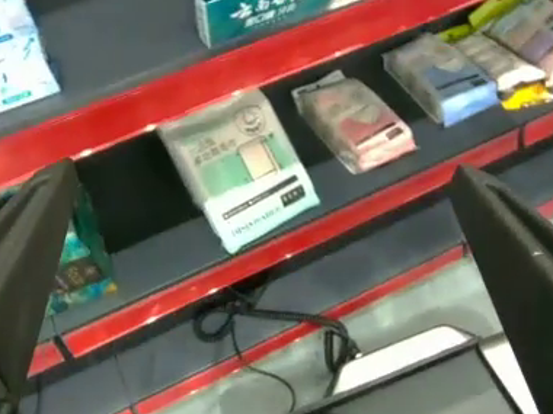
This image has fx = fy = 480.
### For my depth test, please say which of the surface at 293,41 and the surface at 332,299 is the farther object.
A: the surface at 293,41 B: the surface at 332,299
B

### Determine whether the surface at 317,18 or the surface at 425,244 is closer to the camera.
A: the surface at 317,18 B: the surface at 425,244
A

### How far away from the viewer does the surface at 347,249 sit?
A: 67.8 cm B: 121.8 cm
B

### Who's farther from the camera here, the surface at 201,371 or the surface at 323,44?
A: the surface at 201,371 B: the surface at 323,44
A

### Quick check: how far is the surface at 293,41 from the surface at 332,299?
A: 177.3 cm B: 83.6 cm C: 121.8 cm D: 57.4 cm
B

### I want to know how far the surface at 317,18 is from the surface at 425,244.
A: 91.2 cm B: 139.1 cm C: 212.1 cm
A

